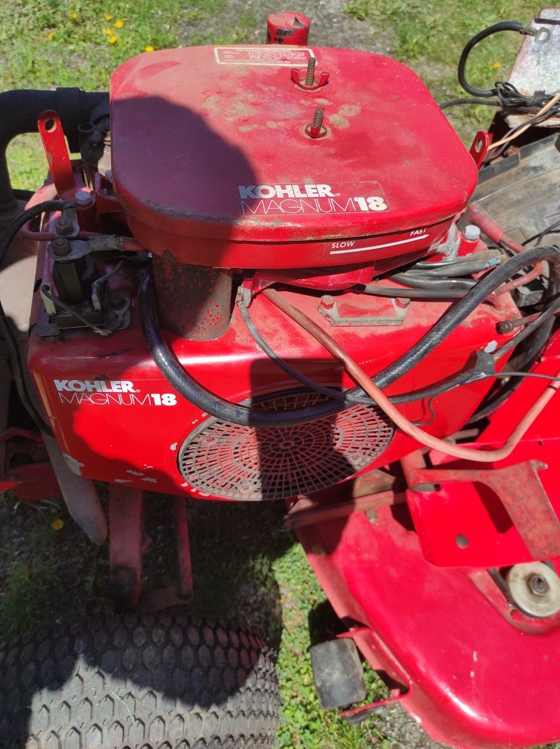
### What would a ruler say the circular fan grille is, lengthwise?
Around 192mm.

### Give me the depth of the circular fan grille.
Around 730mm.

